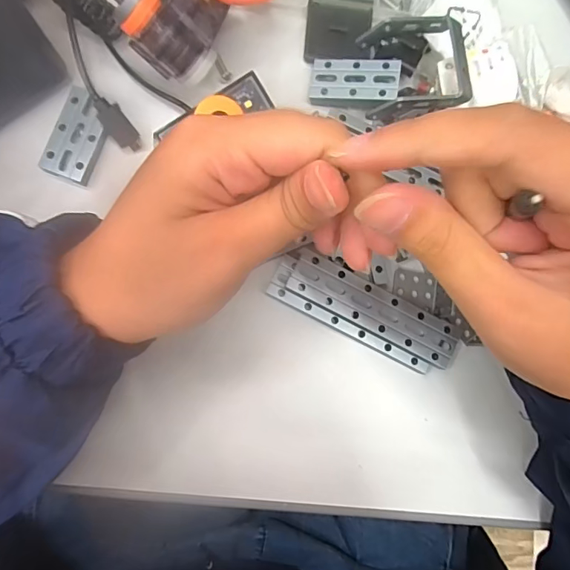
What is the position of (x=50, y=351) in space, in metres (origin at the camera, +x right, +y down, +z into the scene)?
(-0.078, 0.022, 0.150)

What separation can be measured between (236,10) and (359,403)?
0.773 feet

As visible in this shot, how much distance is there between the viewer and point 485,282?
0.131 meters

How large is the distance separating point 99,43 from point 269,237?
183mm

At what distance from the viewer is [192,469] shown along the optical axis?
22.7 centimetres

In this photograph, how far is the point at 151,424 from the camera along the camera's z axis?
0.748ft

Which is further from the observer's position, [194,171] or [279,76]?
[279,76]

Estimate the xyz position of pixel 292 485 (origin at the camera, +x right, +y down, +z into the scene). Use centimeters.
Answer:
(0.4, 10.5, 23.5)

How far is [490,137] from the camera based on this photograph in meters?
0.110

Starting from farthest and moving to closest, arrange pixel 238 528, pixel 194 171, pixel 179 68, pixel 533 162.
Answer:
pixel 238 528
pixel 179 68
pixel 194 171
pixel 533 162

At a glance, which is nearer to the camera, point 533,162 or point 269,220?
point 533,162

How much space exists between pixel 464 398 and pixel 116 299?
7.57 inches

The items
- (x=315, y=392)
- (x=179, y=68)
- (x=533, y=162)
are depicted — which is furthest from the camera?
(x=315, y=392)

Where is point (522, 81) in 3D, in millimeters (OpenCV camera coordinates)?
(127, -110, 242)

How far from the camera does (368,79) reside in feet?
0.808

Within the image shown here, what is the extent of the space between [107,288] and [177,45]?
12.8cm

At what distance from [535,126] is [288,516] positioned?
370 mm

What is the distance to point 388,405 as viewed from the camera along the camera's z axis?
0.246 metres

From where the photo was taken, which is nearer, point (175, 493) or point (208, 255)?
point (208, 255)

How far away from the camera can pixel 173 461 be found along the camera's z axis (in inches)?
8.90

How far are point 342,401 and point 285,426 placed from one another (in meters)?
0.034

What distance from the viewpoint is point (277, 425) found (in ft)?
0.784

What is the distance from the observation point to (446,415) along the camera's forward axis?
0.247 meters
